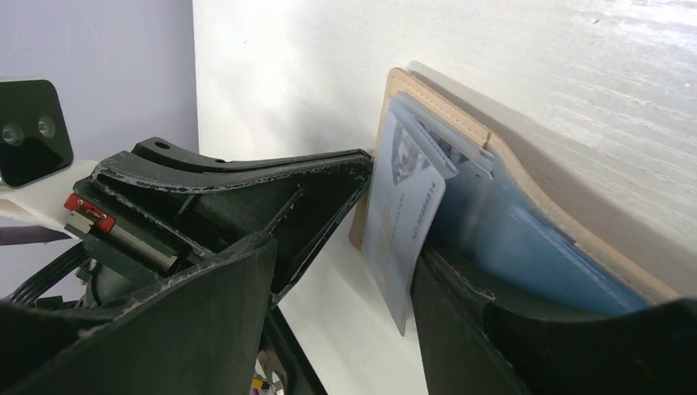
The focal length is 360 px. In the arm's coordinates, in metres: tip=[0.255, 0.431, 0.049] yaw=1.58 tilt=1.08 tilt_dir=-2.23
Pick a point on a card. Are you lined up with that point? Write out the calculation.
Card: pixel (403, 223)
Spot straight below the gripper: (379, 228)
Error right in the image ~ 0.021 m
Error up in the image ~ 0.011 m
Image right, in the arm's axes = (cos(yaw), sin(yaw)) = (cos(1.58), sin(1.58)) = (-0.009, 1.000)
Image up, in the arm's axes = (-sin(yaw), cos(yaw)) = (-1.000, -0.009)
Move = error right * image right + error up * image up = 0.021 * (-0.009, 1.000) + 0.011 * (-1.000, -0.009) = (-0.011, 0.021) m
New position = tip + move = (0.255, 0.431) + (-0.011, 0.021) = (0.244, 0.452) m
Length of the move = sqrt((-0.011)**2 + 0.021**2) = 0.024 m
Lined up (within 0.02 m)? 0.024 >= 0.02, so no
